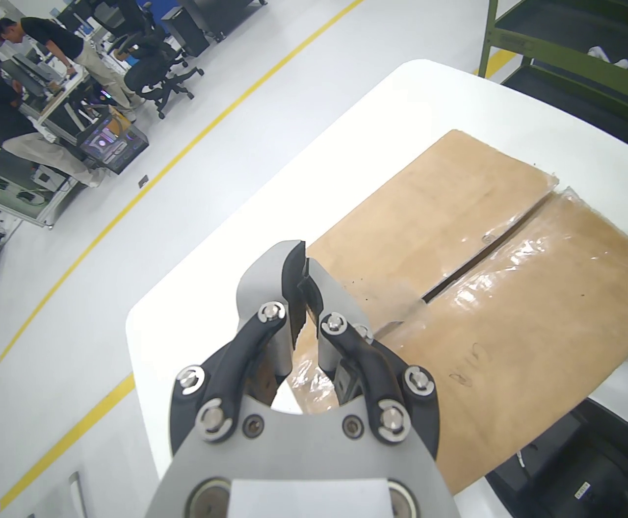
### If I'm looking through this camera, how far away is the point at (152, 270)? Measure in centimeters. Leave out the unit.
159

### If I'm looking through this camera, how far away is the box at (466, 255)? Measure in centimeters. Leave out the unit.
20

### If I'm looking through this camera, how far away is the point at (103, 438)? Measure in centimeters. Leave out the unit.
124

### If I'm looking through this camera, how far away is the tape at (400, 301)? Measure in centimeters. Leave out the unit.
21

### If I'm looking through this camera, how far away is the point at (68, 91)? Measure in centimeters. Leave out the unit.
188

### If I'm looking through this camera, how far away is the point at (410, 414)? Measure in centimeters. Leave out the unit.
7

